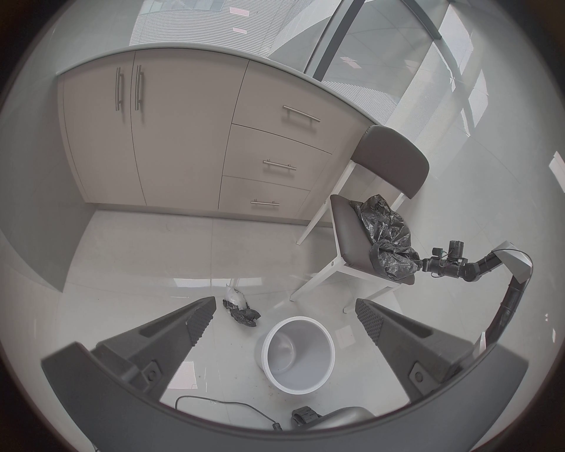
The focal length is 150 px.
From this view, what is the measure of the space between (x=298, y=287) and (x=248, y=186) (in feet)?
1.87

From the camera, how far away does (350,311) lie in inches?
28.82

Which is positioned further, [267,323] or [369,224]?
[267,323]

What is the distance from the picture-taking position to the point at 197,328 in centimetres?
7.0

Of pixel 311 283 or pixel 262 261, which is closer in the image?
pixel 311 283

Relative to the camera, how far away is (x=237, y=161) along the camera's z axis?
0.58m

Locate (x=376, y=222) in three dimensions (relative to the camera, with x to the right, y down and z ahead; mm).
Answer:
(335, -15, 495)

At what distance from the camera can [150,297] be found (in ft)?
1.54

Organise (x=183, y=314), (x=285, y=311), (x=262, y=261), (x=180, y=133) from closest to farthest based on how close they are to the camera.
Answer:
(x=183, y=314) < (x=180, y=133) < (x=285, y=311) < (x=262, y=261)

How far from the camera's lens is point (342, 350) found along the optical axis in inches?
24.10

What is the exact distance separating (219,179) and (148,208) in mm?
490

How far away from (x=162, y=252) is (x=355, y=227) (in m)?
0.84

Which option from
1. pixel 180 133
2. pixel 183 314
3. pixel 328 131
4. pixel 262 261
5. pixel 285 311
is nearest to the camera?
pixel 183 314

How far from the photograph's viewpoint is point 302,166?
666mm

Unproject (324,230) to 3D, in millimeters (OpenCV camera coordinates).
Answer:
(323, 30, 1166)

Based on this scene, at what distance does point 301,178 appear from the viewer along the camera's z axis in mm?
722

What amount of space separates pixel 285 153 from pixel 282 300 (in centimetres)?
67.1

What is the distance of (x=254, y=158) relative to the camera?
58.5 cm

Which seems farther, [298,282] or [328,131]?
[298,282]

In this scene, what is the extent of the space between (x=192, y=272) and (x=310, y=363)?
61.4cm

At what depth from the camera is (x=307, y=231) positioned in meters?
0.88

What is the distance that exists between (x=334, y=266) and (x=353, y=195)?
0.62 metres

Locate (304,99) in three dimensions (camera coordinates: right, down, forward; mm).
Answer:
(75, -443, 435)
